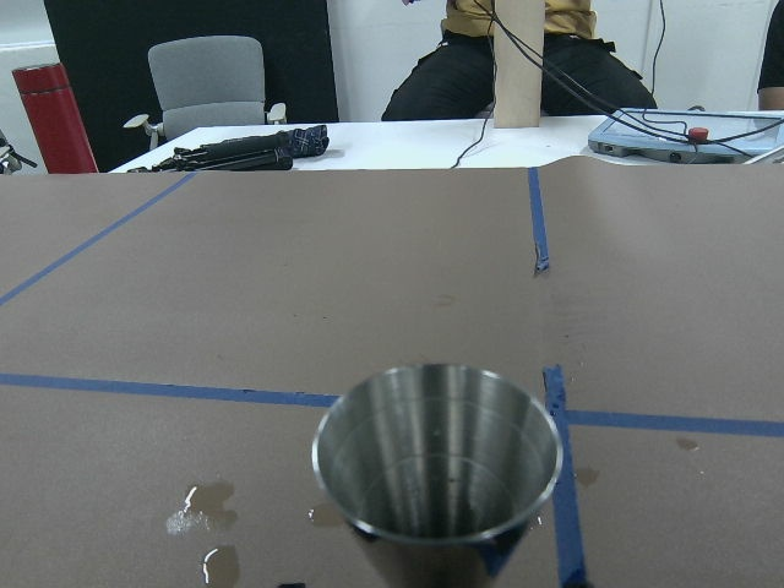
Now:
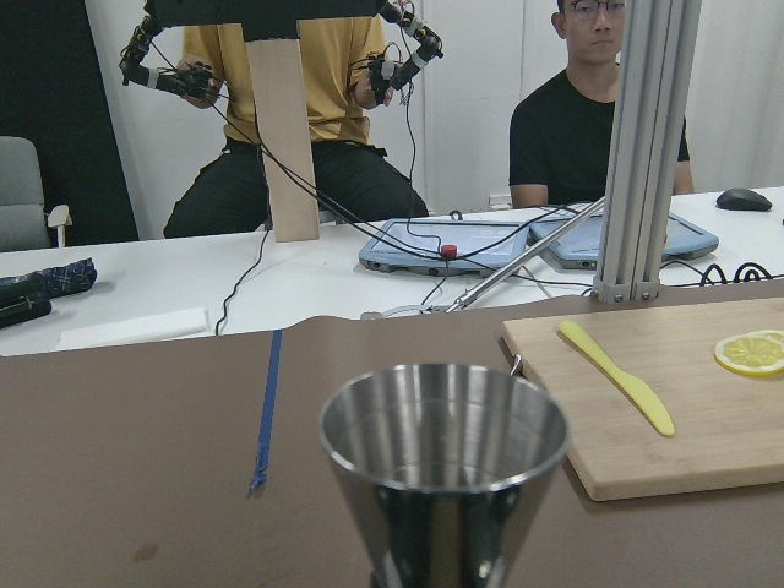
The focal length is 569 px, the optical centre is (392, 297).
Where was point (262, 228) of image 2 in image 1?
[479, 117]
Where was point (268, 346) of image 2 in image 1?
[525, 178]
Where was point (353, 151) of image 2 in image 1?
[578, 44]
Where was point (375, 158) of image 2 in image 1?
[602, 52]
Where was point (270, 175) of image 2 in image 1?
[499, 53]
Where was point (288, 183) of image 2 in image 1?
[519, 60]
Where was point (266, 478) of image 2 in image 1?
[549, 265]
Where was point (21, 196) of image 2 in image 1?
[246, 93]
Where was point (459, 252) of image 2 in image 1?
[710, 137]
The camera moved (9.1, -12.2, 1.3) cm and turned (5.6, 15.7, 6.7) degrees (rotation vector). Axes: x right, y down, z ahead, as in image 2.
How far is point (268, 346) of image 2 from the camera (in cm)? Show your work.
In image 1: (525, 178)
Lens distortion: small
Corrected for the turn = (525, 178) rotated by (-5.6, -15.7, -6.7) degrees = (355, 232)
Disparity in y = 232 - 346 = -114 px
Pixels from centre = 232 - 297 = -65 px
Depth = (focal length * move down - pixels from centre * move ahead) / disparity = (569 * (-12.2) - (-65) * 1.3) / (-114) = (-6941.8 - (-84.5)) / (-114) = -6857.3 / (-114) = 60.2 cm
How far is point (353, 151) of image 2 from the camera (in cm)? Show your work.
In image 1: (578, 44)
Lens distortion: small
Corrected for the turn = (578, 44) rotated by (-5.6, -15.7, -6.7) degrees = (388, 108)
Disparity in y = 108 - 151 = -43 px
Pixels from centre = 108 - 297 = -189 px
Depth = (focal length * move down - pixels from centre * move ahead) / disparity = (569 * (-12.2) - (-189) * 1.3) / (-43) = (-6941.8 - (-245.7)) / (-43) = -6696.1 / (-43) = 155.7 cm
